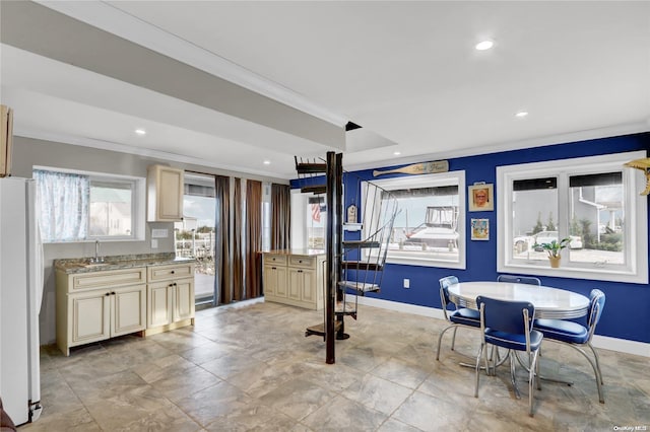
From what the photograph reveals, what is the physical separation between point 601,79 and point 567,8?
1.09m

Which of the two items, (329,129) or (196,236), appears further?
(196,236)

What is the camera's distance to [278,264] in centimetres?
539

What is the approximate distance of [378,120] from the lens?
3.09m

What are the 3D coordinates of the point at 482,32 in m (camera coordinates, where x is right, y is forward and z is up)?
(0.85, 1.73, 0.99)

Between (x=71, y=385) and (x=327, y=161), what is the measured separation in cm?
291

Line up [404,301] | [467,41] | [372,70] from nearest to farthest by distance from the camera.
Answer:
[467,41], [372,70], [404,301]

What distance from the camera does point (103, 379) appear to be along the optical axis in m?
2.71

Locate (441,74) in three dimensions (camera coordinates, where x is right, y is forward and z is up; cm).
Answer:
(80, 219, 97)

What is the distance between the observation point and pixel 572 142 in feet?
11.9

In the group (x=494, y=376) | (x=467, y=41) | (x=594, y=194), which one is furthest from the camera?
(x=594, y=194)

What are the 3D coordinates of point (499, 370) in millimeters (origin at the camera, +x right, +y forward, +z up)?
(1575, 2891, -1400)

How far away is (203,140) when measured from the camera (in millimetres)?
3857

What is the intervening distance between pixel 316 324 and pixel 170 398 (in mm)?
2100

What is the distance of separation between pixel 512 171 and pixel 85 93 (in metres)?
4.32

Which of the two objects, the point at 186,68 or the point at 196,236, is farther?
the point at 196,236

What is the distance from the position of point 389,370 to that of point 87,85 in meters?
3.08

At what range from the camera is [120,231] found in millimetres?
4223

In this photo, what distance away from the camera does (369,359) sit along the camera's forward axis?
312 centimetres

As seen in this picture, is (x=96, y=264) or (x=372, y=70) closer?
(x=372, y=70)

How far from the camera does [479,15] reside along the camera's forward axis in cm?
159

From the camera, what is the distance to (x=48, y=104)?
272 cm

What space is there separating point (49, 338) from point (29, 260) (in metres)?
1.97
